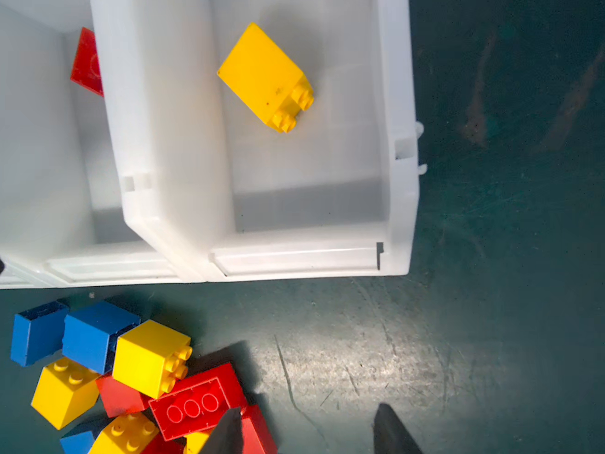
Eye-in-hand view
Q: Which side of the yellow brick at (153,350), left or right in the camera view, faces away from the yellow lego at (258,71)?
A: left
Q: Splitting the picture with one vertical line so the yellow lego at (258,71) and the chunky blue plastic brick at (37,338) land on different sides, which side gets the yellow lego at (258,71): right or left?
A: right
Q: Fill the blank with right or left so the sentence is incorrect for the camera view: 'The gripper is not to the ___ of the yellow brick at (153,350).'
A: right
Q: If this were one lens of a stereo pair, which would show the smaller disparity between left and right images: the chunky blue plastic brick at (37,338) or the yellow lego at (258,71)?
A: the chunky blue plastic brick
